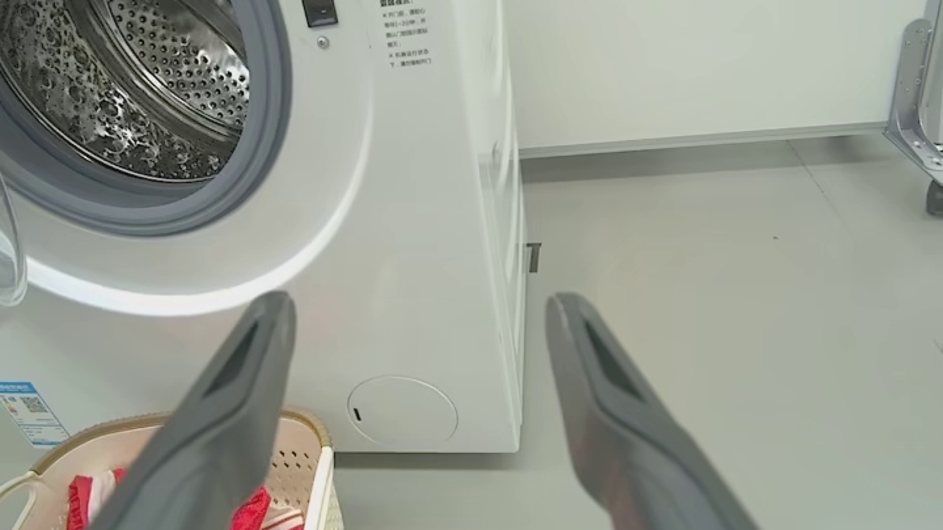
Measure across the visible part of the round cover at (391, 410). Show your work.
True size ≈ 9.5 cm
Endpoints: (351, 410), (456, 410)
Apparent size = 456 − 351 = 105 px
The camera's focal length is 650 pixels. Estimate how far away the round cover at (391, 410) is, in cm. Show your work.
Depth = focal length × true size ÷ apparent size = 650 × 9.5 ÷ 105 = 58.8 cm
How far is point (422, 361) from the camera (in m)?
0.53
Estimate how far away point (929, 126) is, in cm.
86.8
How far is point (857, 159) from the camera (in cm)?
91.0
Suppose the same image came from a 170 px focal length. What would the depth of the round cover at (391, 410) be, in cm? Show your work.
Depth = focal length × true size ÷ apparent size = 170 × 9.5 ÷ 105 = 15.4 cm
